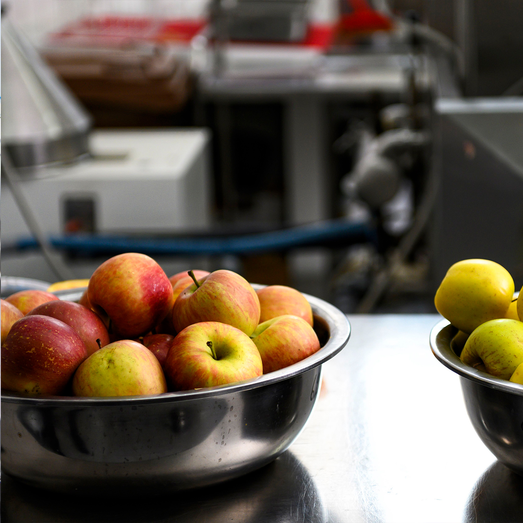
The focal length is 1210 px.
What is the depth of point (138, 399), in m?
0.93
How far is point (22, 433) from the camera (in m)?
0.96
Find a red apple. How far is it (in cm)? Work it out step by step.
Position in the image: (210, 356)
Opposite edges: (165, 362), (257, 353)
Span in pixels = √((257 − 165)² + (362 − 353)²) = 92 px
True span ≈ 7.6 cm
Depth = focal length × true span / span in pixels = 1210 × 7.6 / 92 = 100.0 cm
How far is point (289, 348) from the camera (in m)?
1.03
